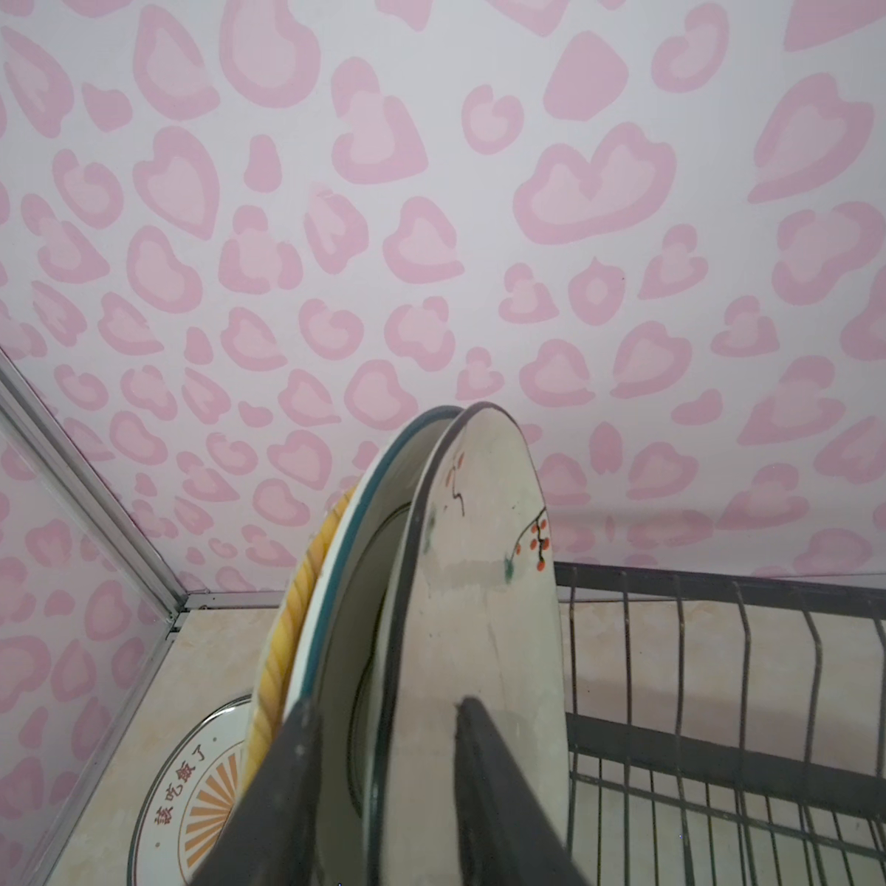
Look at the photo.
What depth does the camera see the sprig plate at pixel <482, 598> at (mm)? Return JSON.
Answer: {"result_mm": 181}
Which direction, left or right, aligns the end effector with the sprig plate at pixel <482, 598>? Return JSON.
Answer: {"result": "right"}
